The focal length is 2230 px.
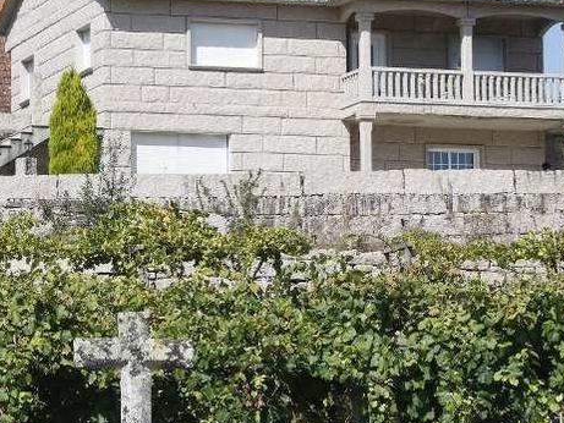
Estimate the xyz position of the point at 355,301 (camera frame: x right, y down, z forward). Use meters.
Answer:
(0.51, 0.63, 15.57)

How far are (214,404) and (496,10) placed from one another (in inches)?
705

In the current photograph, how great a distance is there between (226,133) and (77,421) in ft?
53.2

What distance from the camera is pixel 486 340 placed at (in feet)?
50.0

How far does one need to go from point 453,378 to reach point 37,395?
2828 millimetres

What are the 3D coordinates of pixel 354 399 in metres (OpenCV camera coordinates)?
(0.50, 1.31, 15.57)

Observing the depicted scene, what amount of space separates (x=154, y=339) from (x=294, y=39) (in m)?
18.3

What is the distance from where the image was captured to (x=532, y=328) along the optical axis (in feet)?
50.5

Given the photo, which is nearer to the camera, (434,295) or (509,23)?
(434,295)

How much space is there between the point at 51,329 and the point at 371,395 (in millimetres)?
2212

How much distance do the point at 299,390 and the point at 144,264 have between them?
1.77 meters

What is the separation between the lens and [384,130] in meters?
32.3

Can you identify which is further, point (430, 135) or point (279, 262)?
point (430, 135)

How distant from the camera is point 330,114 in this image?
1258 inches

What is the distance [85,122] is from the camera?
3013cm

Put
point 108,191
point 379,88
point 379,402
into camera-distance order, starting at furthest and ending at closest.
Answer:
point 379,88
point 108,191
point 379,402

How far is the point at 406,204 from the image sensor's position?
26.9 metres

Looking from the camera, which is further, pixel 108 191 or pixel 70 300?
pixel 108 191

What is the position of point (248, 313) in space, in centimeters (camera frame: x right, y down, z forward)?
(-23, 71, 1552)

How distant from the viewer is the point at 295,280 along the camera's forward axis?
1631cm

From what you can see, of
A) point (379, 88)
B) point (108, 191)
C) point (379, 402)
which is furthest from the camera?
point (379, 88)

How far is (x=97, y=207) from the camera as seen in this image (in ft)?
85.0

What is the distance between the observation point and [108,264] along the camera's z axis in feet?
59.8
